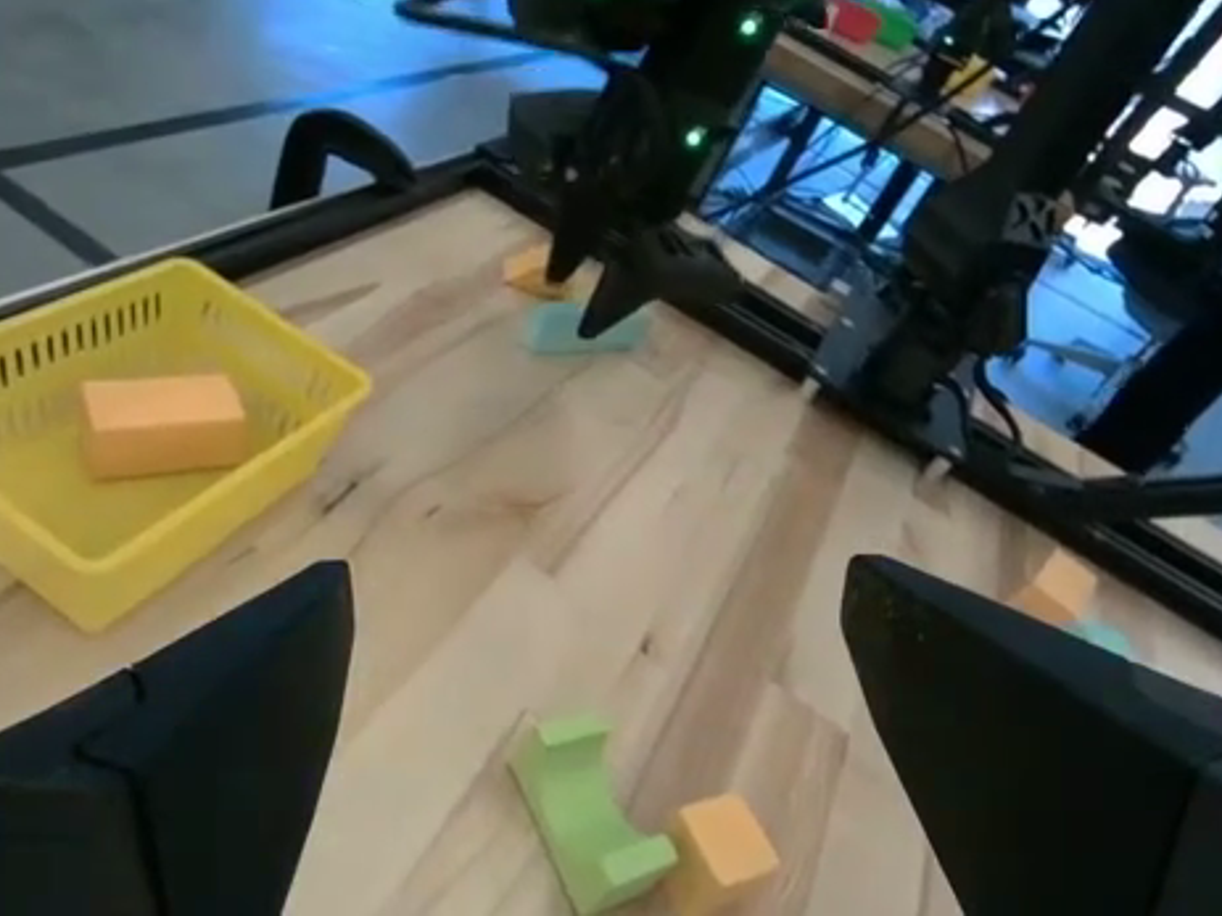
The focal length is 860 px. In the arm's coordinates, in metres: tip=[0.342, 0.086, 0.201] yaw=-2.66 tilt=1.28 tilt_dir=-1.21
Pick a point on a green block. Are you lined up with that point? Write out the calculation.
Green block: pixel (608, 859)
Going straight down, the gripper lands: below the image
Error right in the image ≈ 0.090 m
Error up in the image ≈ 0.065 m
Image right, in the arm's axes = (cos(yaw), sin(yaw)) = (cos(-2.66), sin(-2.66)) = (-0.886, -0.463)
Image up, in the arm's axes = (-sin(yaw), cos(yaw)) = (0.463, -0.886)
Move = error right × image right + error up × image up = 0.090 × (-0.886, -0.463) + 0.065 × (0.463, -0.886) = (-0.050, -0.099) m
Target = tip + move = (0.342, 0.086) + (-0.050, -0.099) = (0.292, -0.013) m
Distance to move = √((-0.050)² + (-0.099)²) = 0.111 m
Lined up (within 0.02 m)? 0.111 ≥ 0.02, so no
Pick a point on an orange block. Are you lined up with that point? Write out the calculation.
Orange block: pixel (162, 423)
Going straight down, the gripper lands: below the image
Error right in the image ≈ -0.100 m
Error up in the image ≈ 0.204 m
Image right, in the arm's axes = (cos(yaw), sin(yaw)) = (cos(-2.66), sin(-2.66)) = (-0.886, -0.463)
Image up, in the arm's axes = (-sin(yaw), cos(yaw)) = (0.463, -0.886)
Move = error right × image right + error up × image up = -0.100 × (-0.886, -0.463) + 0.204 × (0.463, -0.886) = (0.183, -0.134) m
Target = tip + move = (0.342, 0.086) + (0.183, -0.134) = (0.525, -0.048) m
Distance to move = √(0.183² + (-0.134)²) = 0.227 m
Lined up (within 0.02 m)? 0.227 ≥ 0.02, so no
